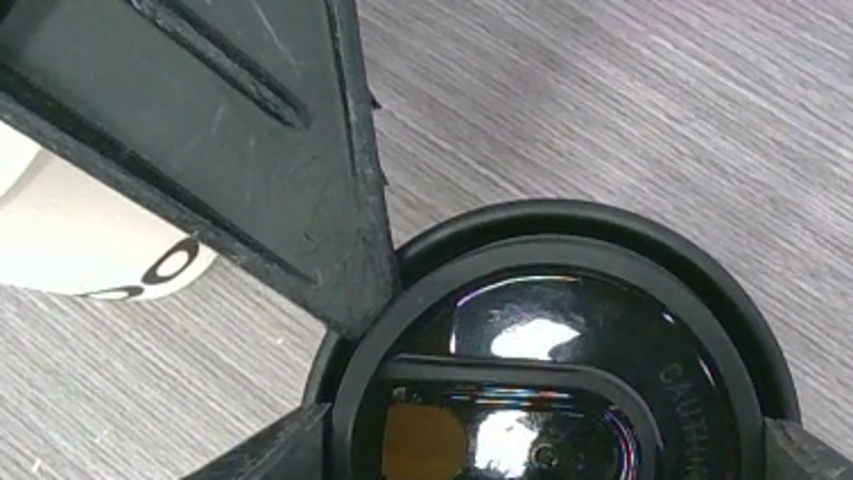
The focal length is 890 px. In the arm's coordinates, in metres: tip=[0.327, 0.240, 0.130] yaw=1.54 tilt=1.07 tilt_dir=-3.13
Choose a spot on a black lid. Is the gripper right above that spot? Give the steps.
Black lid: at (548, 413)
Where the gripper would land: (543, 445)
Gap right in the image: about 0.001 m
Gap up in the image: about 0.005 m
Image right, in the arm's axes = (cos(yaw), sin(yaw)) = (cos(1.54), sin(1.54)) = (0.031, 1.000)
Image up, in the arm's axes = (-sin(yaw), cos(yaw)) = (-1.000, 0.031)
Move = gap right * image right + gap up * image up = 0.001 * (0.031, 1.000) + 0.005 * (-1.000, 0.031) = (-0.005, 0.001) m
Target = tip + move = (0.327, 0.240) + (-0.005, 0.001) = (0.322, 0.241) m
Distance to move = sqrt((-0.005)^2 + 0.001^2) = 0.005 m
Lined up (within 0.02 m)? 0.005 < 0.02, so yes
